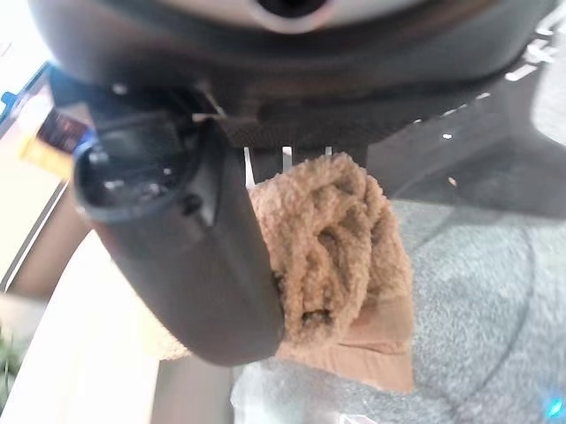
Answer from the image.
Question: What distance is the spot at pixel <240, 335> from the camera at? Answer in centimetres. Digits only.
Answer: 7.4

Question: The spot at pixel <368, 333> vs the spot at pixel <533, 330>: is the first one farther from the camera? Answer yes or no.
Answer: no

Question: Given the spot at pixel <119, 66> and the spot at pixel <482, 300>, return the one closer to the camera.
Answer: spot at pixel <119, 66>

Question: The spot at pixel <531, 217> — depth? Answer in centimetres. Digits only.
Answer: 40.3

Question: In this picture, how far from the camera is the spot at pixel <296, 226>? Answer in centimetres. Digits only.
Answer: 7.7

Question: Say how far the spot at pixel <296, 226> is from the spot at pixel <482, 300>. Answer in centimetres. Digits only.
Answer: 45.8

